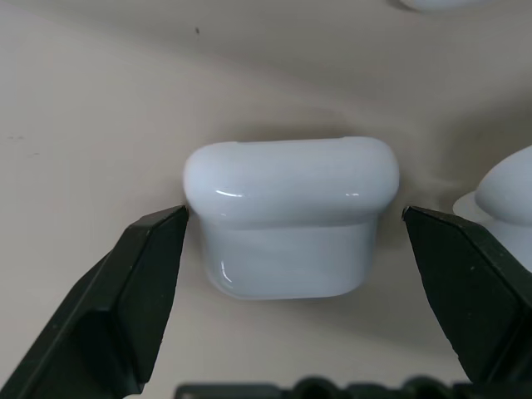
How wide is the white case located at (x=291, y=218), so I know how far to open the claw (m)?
about 0.047 m
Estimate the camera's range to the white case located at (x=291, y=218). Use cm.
about 8.3 cm
